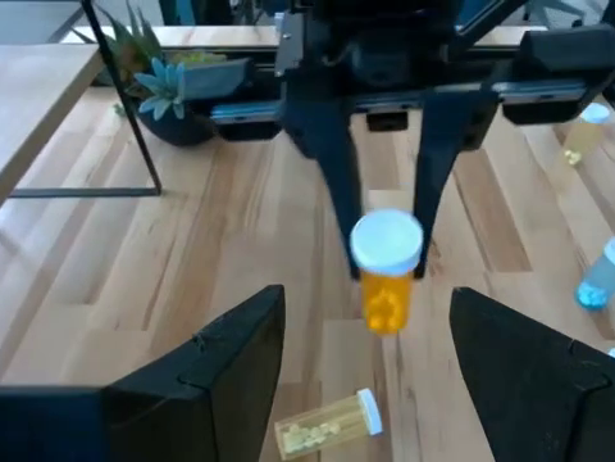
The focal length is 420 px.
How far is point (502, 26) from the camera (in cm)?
65.5
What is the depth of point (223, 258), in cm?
36.0
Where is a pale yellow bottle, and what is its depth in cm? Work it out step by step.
Position in the image: (329, 424)
Opposite edges: (277, 442), (378, 409)
Span in the image = √((378 - 277)² + (442 - 409)²) = 106 px
Physical span ≈ 6.7 cm
Depth = focal length · physical span / span in the image = 420 · 6.7 / 106 = 26.5 cm
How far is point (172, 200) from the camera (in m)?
0.408
